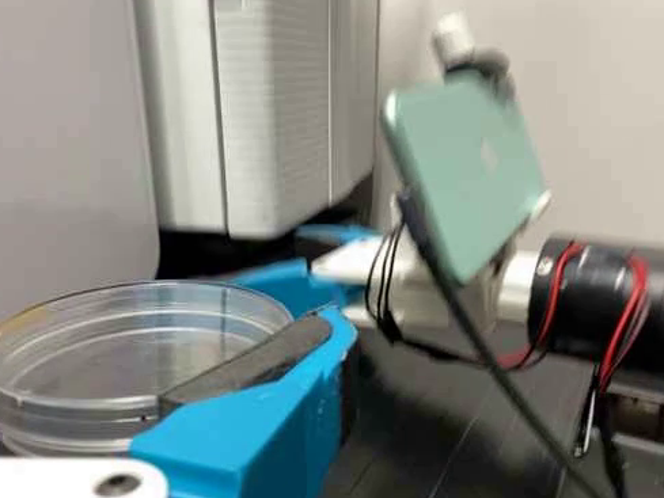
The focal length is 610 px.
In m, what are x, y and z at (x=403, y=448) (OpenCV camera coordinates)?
(0.033, 0.092, 0.282)

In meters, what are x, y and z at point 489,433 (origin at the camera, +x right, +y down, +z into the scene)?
(0.075, 0.088, 0.293)

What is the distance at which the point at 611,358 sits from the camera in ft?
0.84

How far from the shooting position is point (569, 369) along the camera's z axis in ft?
1.21

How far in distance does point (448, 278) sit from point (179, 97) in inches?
12.50

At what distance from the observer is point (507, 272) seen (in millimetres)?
291

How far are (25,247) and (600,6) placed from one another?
1.980ft

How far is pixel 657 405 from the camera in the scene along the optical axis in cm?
52.0

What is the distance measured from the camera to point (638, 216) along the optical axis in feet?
2.31

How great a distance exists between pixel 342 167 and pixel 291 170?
132 millimetres

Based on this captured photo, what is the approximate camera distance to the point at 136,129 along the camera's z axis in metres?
0.44

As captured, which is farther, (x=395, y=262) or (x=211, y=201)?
(x=211, y=201)

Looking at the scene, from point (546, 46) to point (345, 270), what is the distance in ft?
1.60

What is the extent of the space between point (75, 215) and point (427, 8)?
50.3cm

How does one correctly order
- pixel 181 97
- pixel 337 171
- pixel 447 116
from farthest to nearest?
1. pixel 337 171
2. pixel 181 97
3. pixel 447 116

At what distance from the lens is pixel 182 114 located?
46.9 centimetres

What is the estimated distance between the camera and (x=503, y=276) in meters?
0.29

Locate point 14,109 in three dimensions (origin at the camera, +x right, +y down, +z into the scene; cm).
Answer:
(-17.5, -7.7, 33.8)

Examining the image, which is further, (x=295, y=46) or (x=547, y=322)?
(x=295, y=46)

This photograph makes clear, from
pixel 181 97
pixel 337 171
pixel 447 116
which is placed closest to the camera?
pixel 447 116

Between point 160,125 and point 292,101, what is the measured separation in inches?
4.15

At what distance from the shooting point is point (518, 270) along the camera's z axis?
288 mm

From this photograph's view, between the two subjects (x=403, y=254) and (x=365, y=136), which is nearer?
(x=403, y=254)
